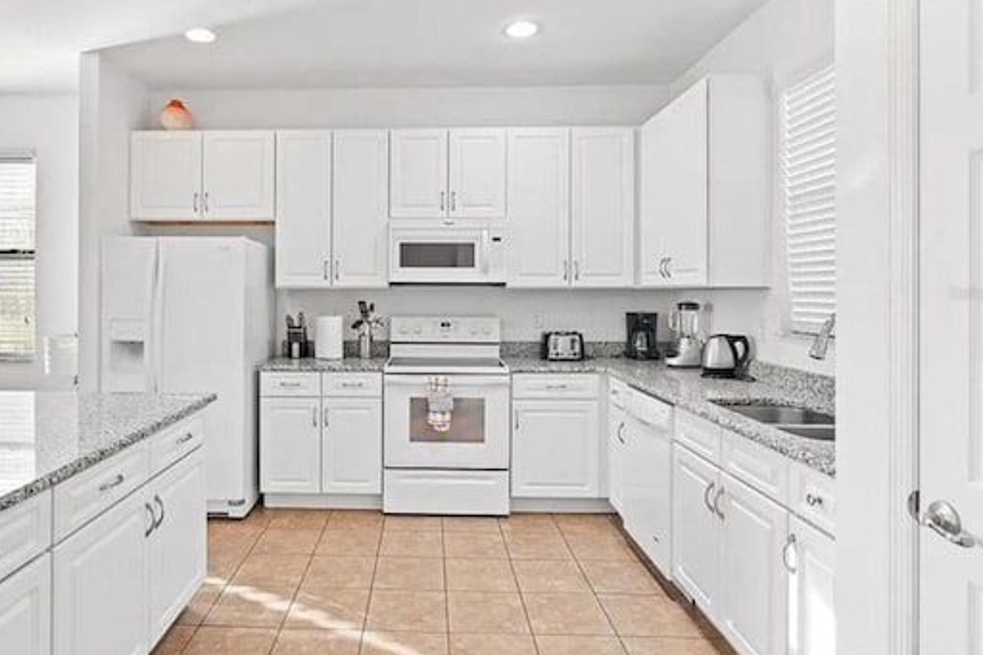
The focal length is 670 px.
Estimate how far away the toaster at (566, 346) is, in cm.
434.4
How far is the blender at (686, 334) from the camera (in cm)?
395.5
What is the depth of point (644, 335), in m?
4.336
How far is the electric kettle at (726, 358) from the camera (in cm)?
324.6
